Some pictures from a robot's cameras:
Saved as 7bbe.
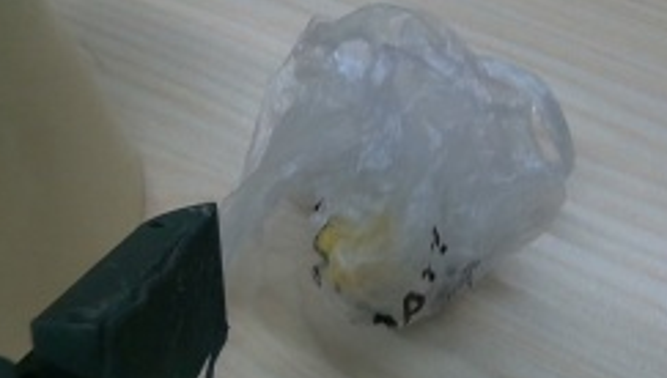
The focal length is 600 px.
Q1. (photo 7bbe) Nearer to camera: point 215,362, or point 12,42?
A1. Point 12,42

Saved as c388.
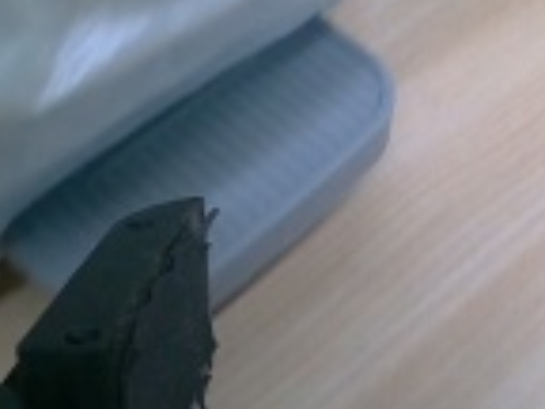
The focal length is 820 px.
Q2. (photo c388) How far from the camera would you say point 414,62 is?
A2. ~18.9cm

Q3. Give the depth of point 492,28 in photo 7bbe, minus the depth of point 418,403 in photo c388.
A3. 9.0cm

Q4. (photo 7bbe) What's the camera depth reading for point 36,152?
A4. ~15.4cm

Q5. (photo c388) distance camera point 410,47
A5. ~19.1cm

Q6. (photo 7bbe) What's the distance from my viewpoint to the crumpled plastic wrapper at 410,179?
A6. ~14.1cm

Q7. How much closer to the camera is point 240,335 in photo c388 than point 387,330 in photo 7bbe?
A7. 3.0cm

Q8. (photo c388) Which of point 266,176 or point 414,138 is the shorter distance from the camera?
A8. Point 266,176

